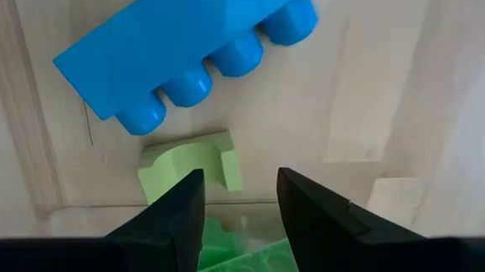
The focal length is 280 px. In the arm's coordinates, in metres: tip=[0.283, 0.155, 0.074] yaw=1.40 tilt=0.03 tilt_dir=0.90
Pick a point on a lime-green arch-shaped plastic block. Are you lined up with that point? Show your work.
Lime-green arch-shaped plastic block: pixel (206, 152)
Going straight down, the gripper lands at: (227, 121)
Error right in the image ≈ -0.014 m
Error up in the image ≈ -0.018 m
Image right, in the arm's axes = (cos(yaw), sin(yaw)) = (cos(1.40), sin(1.40)) = (0.170, 0.985)
Image up, in the arm's axes = (-sin(yaw), cos(yaw)) = (-0.985, 0.170)
Move = error right * image right + error up * image up = -0.014 * (0.170, 0.985) + (-0.018) * (-0.985, 0.170) = (0.015, -0.017) m
New position = tip + move = (0.283, 0.155) + (0.015, -0.017) = (0.298, 0.138) m
Distance to move = sqrt(0.015^2 + (-0.017)^2) = 0.023 m
Lined up (within 0.02 m)? 0.023 >= 0.02, so no
